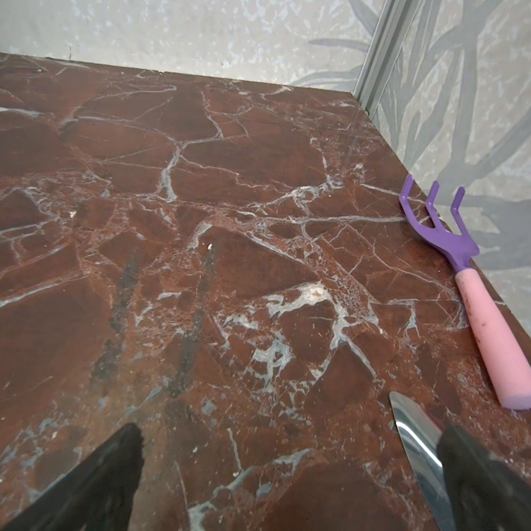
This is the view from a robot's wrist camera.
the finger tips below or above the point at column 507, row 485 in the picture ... above
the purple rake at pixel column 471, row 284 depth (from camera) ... 24.6 centimetres
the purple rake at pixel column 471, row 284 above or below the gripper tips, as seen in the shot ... above
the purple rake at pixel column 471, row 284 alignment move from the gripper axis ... right 15.5 centimetres, down 3.5 centimetres
